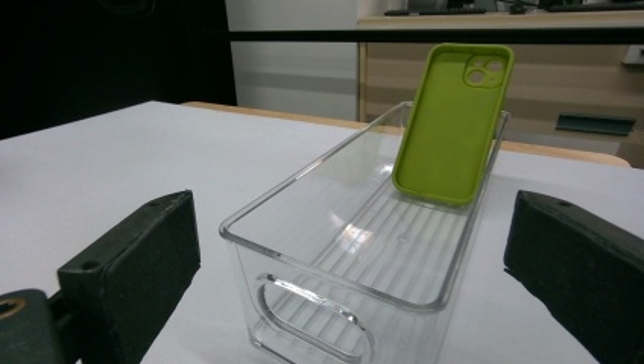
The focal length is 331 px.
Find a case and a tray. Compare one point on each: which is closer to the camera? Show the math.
Case: at (451, 123), depth: about 30.4 cm
Tray: at (334, 282), depth: about 11.8 cm
Depths: 11.8 < 30.4
Answer: tray
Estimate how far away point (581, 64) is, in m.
1.122
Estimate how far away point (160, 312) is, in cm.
7.4
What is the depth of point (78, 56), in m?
1.208
